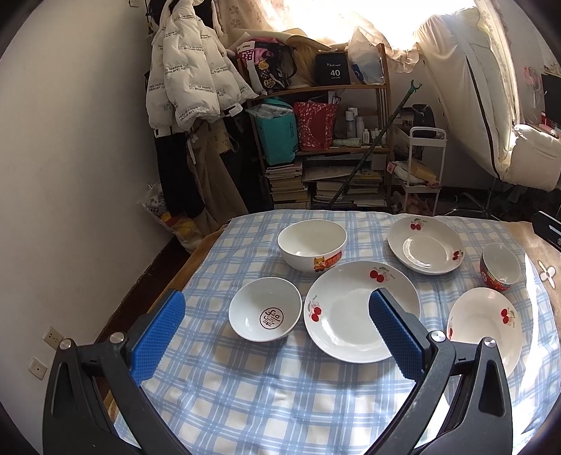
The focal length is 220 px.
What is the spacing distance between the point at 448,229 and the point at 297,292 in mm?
386

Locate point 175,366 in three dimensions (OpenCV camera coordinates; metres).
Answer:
(-0.178, 0.238, 0.285)

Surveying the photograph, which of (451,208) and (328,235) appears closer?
(328,235)

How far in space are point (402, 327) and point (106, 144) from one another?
1.20 metres

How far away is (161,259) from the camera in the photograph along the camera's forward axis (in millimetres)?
1149

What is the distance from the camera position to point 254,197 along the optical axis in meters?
1.22

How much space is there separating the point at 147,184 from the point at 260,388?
114.4cm

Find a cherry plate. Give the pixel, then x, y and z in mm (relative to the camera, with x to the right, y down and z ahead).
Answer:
(347, 315), at (110, 143, 322)

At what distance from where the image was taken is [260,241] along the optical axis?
1.717 feet

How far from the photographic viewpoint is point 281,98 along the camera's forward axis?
0.92m

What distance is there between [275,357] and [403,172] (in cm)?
93.2

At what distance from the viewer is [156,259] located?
1.12 meters

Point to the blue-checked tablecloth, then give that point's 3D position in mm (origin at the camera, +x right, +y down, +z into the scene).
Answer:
(266, 396), at (-18, 235, 234)

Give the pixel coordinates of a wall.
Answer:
(69, 157)

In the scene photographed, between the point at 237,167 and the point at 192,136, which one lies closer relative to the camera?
the point at 192,136

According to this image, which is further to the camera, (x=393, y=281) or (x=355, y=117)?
(x=355, y=117)

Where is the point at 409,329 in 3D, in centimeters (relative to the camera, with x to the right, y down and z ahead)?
(5.1, 4.0, 6.8)

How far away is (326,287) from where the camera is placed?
361 millimetres

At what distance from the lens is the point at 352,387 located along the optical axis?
0.741ft

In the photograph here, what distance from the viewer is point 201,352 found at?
1.001 ft
